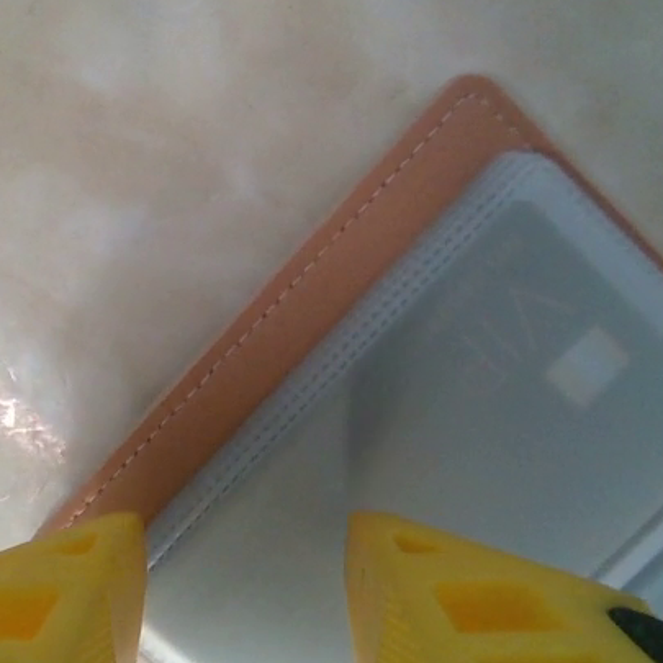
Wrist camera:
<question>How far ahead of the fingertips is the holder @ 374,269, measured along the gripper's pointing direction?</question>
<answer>About 2.5 cm.</answer>
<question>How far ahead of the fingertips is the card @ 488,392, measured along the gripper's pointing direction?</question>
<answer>About 1.4 cm.</answer>
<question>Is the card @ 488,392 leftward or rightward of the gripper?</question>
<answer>Right.</answer>
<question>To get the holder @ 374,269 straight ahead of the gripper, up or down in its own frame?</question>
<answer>Up.</answer>
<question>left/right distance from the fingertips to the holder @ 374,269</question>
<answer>Right by 2.0 cm.</answer>
